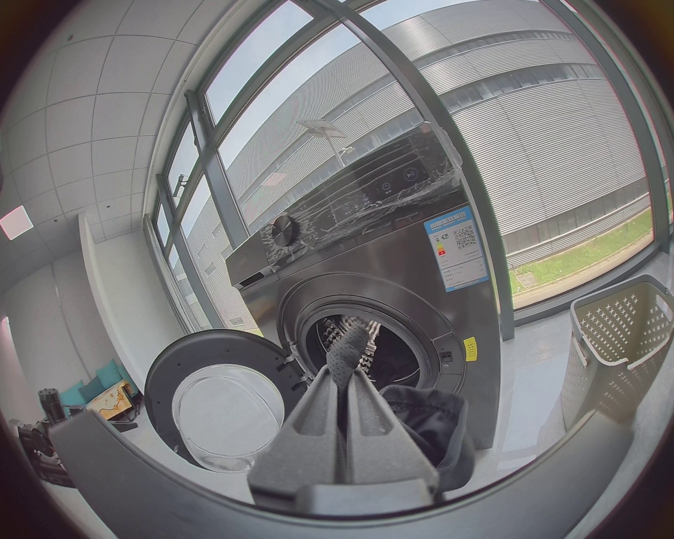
nearest to cam (the point at (325, 200)|the point at (366, 135)): the point at (325, 200)
3D distance between the point at (170, 297) and the point at (501, 207): 4.298 m
distant one of the point at (191, 301), the point at (501, 207): the point at (191, 301)
the point at (285, 130) vs the point at (170, 297) closest: the point at (285, 130)
sensor-to-point at (464, 236) distance: 0.215 m
Euclidean the point at (464, 236)–the point at (285, 130): 1.239 m
